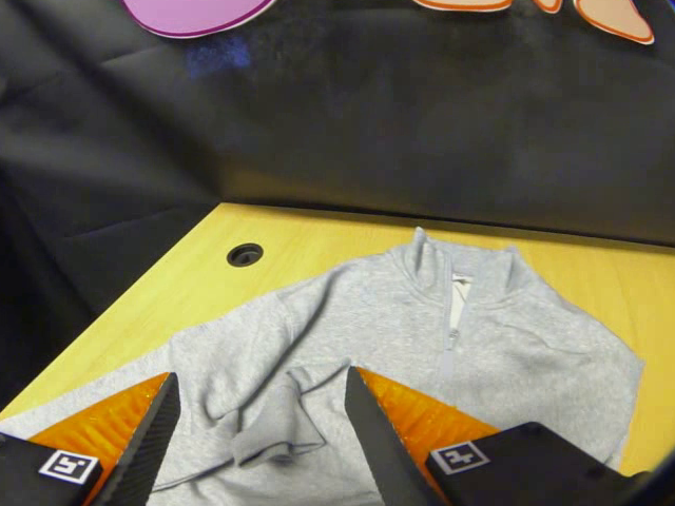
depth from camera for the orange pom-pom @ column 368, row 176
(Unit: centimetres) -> Can't see any orange pom-pom.
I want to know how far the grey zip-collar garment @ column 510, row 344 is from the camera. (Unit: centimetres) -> Around 30.8 cm.
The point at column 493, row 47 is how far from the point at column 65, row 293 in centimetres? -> Around 90.6 cm.
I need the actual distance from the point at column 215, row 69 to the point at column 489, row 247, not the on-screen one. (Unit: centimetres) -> Around 47.0 cm.
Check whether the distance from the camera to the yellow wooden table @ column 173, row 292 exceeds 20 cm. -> Yes.
